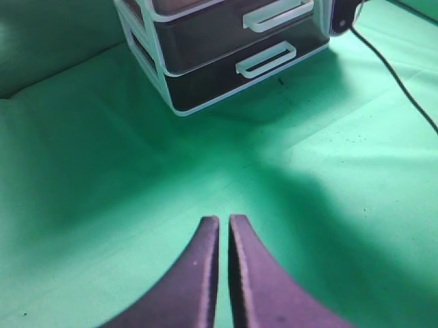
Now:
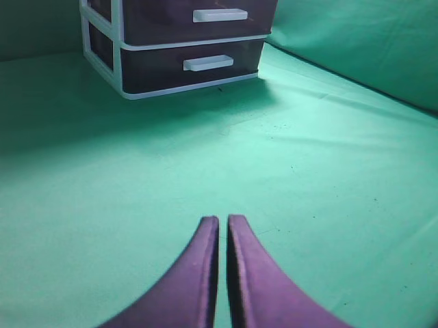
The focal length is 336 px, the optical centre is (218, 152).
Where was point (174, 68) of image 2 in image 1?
[226, 72]
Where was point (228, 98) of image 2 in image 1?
[290, 96]
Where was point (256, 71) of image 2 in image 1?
[326, 41]
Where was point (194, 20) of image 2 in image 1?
[244, 26]
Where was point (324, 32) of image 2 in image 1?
out of view
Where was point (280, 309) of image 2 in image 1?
on the gripper
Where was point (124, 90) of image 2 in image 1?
[174, 107]
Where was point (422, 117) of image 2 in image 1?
out of view
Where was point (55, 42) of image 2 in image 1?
[97, 41]
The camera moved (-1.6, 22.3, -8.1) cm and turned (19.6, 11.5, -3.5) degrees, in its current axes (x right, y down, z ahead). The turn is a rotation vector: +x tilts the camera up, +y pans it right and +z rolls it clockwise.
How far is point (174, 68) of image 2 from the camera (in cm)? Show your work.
Same point in image 1: (226, 72)
Lens distortion: small
With the camera's turn undone = (226, 72) rotated by (-19.6, -11.5, 3.5) degrees = (159, 187)
Shift in y = 187 - 68 = 119 px
Pixels from centre = 187 - 152 = 35 px
Depth = (focal length · move down - pixels from centre · move ahead) / shift = (336 · 22.3 - 35 · (-8.1)) / 119 = (7492.8 - (-283.5)) / 119 = 7776.3 / 119 = 65.3 cm
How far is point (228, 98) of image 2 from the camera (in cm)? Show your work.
Same point in image 1: (290, 96)
Lens distortion: small
With the camera's turn undone = (290, 96) rotated by (-19.6, -11.5, 3.5) degrees = (221, 215)
Shift in y = 215 - 98 = 117 px
Pixels from centre = 215 - 152 = 63 px
Depth = (focal length · move down - pixels from centre · move ahead) / shift = (336 · 22.3 - 63 · (-8.1)) / 117 = (7492.8 - (-510.3)) / 117 = 8003.1 / 117 = 68.4 cm
